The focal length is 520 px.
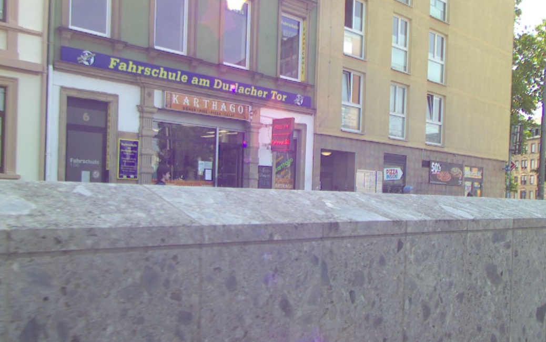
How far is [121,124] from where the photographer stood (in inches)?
535

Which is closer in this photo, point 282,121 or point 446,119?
point 282,121

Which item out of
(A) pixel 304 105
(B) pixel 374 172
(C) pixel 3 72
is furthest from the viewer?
(B) pixel 374 172

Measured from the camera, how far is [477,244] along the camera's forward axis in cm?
299

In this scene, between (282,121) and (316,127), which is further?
(316,127)

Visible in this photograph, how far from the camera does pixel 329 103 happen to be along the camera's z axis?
1881 centimetres

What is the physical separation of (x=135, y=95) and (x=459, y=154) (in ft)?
55.7

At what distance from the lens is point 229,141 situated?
16.3m

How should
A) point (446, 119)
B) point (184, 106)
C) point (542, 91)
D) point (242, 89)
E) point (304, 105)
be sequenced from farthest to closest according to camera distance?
point (542, 91)
point (446, 119)
point (304, 105)
point (242, 89)
point (184, 106)

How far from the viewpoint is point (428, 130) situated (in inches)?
931

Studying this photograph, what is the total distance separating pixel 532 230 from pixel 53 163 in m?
11.3

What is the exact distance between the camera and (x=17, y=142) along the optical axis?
11835 mm

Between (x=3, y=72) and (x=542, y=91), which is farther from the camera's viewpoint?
(x=542, y=91)

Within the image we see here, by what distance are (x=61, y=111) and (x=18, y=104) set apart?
39.2 inches

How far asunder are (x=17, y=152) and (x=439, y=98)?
62.9ft

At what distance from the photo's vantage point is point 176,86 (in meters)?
14.5

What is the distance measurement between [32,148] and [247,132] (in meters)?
6.68

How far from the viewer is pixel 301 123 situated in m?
18.1

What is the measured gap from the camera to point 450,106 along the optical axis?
24458mm

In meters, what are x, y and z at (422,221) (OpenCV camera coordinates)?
(0.74, 0.25, 2.63)

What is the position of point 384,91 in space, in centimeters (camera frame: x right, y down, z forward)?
(441, -301, 2100)

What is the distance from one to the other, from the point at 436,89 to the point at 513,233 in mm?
21561

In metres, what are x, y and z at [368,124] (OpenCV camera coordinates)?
(3.66, -1.71, 20.32)
